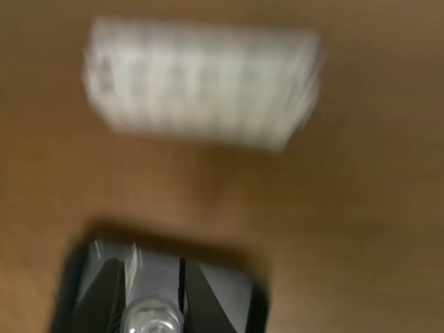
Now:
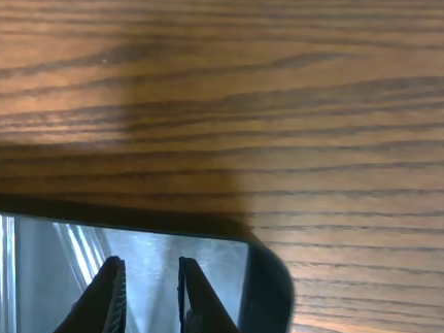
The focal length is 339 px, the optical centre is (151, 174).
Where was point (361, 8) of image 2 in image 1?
[305, 172]
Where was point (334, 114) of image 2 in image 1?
[294, 217]
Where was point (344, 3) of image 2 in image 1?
[298, 169]
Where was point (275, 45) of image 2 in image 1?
[267, 183]
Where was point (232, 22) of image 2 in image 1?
[248, 170]
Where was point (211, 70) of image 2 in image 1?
[237, 190]
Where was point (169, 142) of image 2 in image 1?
[214, 221]
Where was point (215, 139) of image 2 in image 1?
[237, 222]
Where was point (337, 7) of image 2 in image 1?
[295, 170]
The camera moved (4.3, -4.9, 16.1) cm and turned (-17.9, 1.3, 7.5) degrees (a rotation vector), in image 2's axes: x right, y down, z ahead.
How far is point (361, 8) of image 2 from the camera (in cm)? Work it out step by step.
Match in image 1: (305, 172)
Lens distortion: small
Without the rotation = (305, 172) rotated by (17.9, -1.3, -7.5) degrees = (296, 42)
Parallax in x = 296 - 361 = -65 px
Pixels from centre = 296 - 151 = 145 px
Depth = (focal length * move right - pixels from centre * move ahead) / parallax = (339 * 4.3 - 145 * 16.1) / (-65) = (1457.7 - 2334.5) / (-65) = -876.8 / (-65) = 13.5 cm
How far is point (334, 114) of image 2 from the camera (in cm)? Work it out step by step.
Match in image 1: (294, 217)
Lens distortion: small
Without the rotation = (294, 217) rotated by (17.9, -1.3, -7.5) degrees = (285, 92)
Parallax in x = 285 - 334 = -49 px
Pixels from centre = 285 - 151 = 134 px
Depth = (focal length * move right - pixels from centre * move ahead) / parallax = (339 * 4.3 - 134 * 16.1) / (-49) = (1457.7 - 2157.4) / (-49) = -699.7 / (-49) = 14.3 cm
